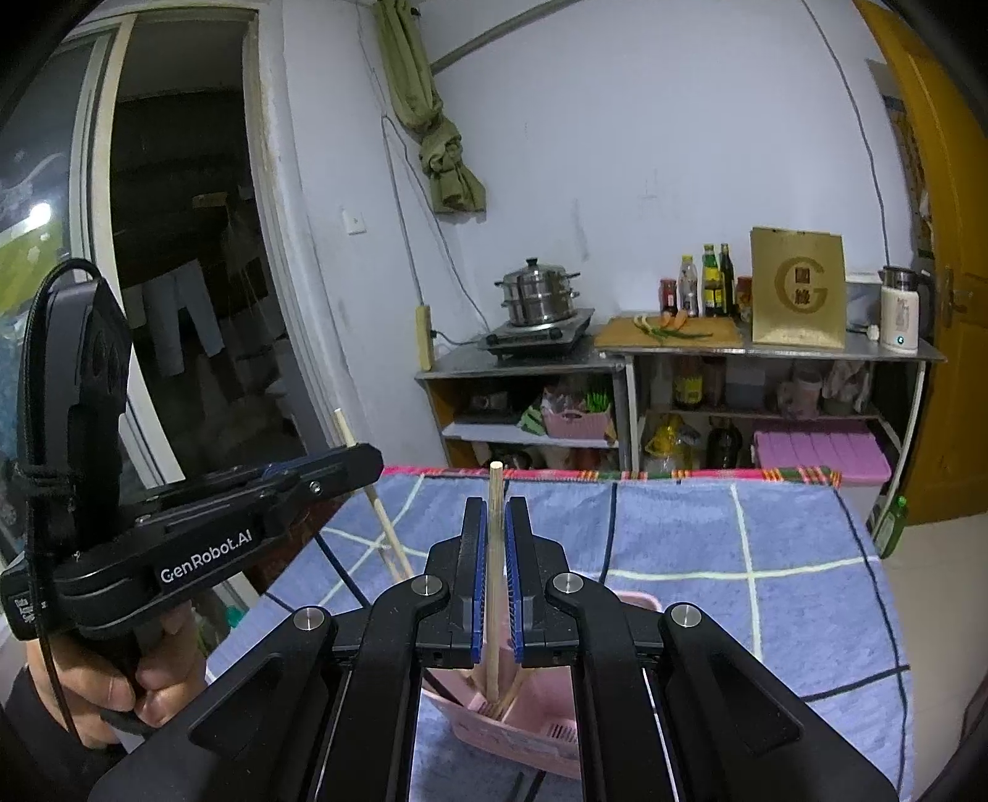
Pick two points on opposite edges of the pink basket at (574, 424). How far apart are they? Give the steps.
Physical size ≈ 21.8 cm
Opposite edges: (545, 428), (610, 423)
Size in the image = √((610 - 545)² + (428 - 423)²) = 65 px
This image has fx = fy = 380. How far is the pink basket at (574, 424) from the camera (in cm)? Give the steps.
Distance = focal length · physical size / size in the image = 380 · 21.8 / 65 = 127.4 cm
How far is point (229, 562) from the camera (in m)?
0.080
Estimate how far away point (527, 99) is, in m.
1.145
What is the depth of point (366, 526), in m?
0.548
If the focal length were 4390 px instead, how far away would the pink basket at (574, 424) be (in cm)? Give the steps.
Distance = focal length · physical size / size in the image = 4390 · 21.8 / 65 = 1472.3 cm
